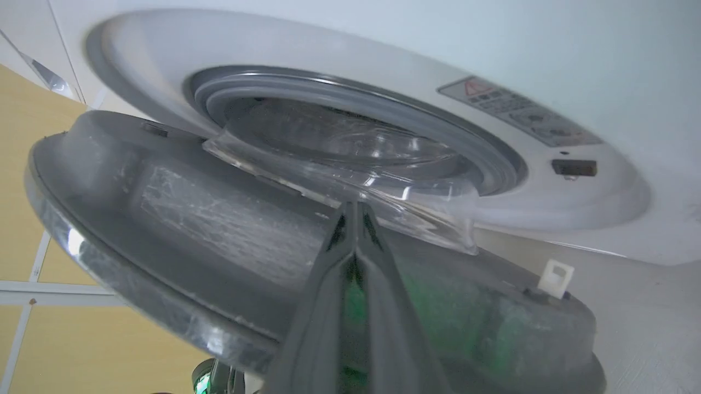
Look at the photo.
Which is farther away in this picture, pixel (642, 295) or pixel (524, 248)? Pixel (524, 248), by depth.
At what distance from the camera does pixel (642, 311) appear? Maybe 42.7 cm.
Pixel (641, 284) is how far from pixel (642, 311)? My estimate is 4.4 cm.
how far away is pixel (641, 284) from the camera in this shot Pixel (641, 284) sits about 43.5 cm away.
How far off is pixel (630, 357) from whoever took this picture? Close to 42.3 cm.
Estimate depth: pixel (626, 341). About 43.1 cm from the camera.
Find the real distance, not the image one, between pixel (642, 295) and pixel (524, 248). 19.3 cm
